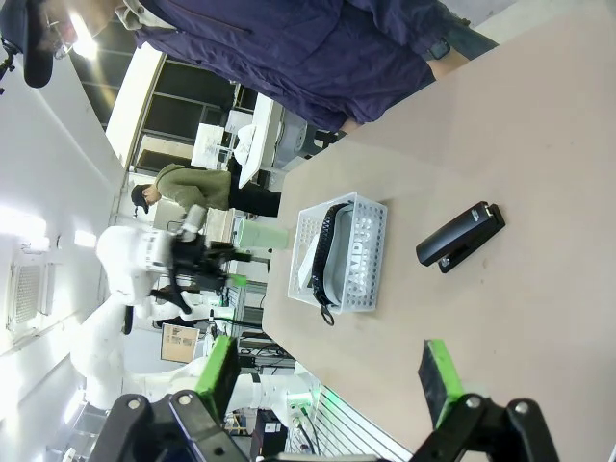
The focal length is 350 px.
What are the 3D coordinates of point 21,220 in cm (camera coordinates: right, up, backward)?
(-253.3, 19.0, -246.9)

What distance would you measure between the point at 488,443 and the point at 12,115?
3322mm

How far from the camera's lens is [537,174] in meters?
0.34

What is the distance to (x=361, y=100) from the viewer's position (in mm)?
691

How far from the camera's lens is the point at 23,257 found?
2.54m

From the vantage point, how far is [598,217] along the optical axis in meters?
0.25

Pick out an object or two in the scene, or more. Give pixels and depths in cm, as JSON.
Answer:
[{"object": "stapler", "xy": [463, 236], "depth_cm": 38.4}, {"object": "basket", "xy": [371, 300], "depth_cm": 62.4}]

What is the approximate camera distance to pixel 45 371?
9.604ft

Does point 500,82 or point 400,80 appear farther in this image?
point 400,80

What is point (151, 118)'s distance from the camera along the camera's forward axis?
4965 millimetres

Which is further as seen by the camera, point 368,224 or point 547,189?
point 368,224

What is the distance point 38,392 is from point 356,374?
12.433 ft

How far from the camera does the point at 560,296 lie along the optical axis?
0.29 metres

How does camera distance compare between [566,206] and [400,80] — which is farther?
[400,80]

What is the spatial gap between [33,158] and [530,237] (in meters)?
3.61

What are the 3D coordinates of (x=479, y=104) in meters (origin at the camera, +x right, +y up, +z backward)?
(0.261, 0.200, -0.440)

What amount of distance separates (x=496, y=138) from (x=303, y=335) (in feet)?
2.72

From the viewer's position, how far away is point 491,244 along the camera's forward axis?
0.40 meters
